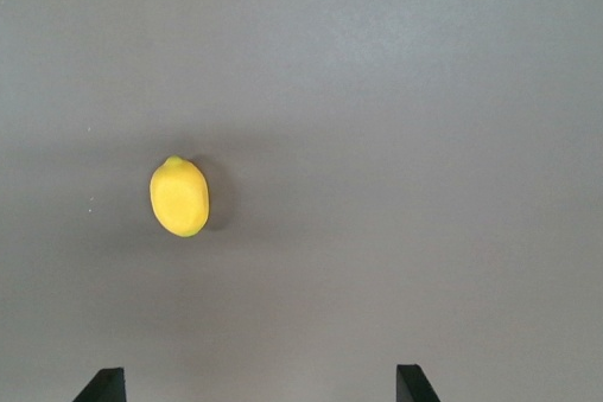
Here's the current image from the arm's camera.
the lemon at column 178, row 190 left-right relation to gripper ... left
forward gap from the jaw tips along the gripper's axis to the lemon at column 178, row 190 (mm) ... 340
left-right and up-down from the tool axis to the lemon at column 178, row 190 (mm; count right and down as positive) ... (-108, -39)
